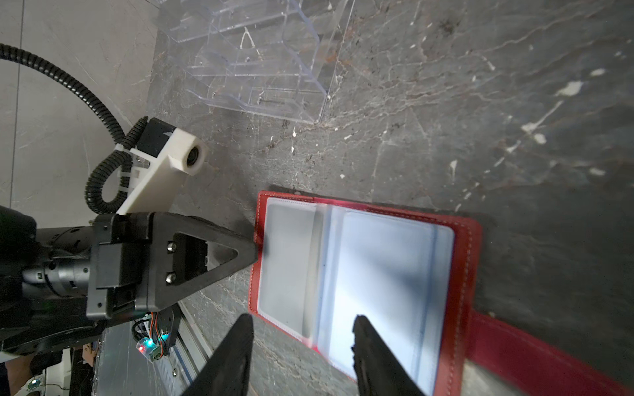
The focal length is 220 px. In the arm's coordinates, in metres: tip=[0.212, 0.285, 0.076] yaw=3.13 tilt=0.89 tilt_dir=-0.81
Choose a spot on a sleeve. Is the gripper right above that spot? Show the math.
Sleeve: at (384, 267)
Where the gripper would land: (361, 294)
Offset right in the picture: about 0.016 m
Offset up in the picture: about 0.016 m
Picture right, in the arm's axes = (cos(yaw), sin(yaw)) = (cos(3.13), sin(3.13)) = (-1.000, 0.012)
Picture up, in the arm's axes = (-sin(yaw), cos(yaw)) = (-0.012, -1.000)
Move = offset right * picture right + offset up * picture up = 0.016 * (-1.000, 0.012) + 0.016 * (-0.012, -1.000) = (-0.016, -0.016) m
Goal = tip + move = (0.212, 0.285) + (-0.016, -0.016) = (0.196, 0.269) m
Distance to move = sqrt((-0.016)^2 + (-0.016)^2) = 0.023 m
Lined up (within 0.02 m)? 0.023 >= 0.02, so no
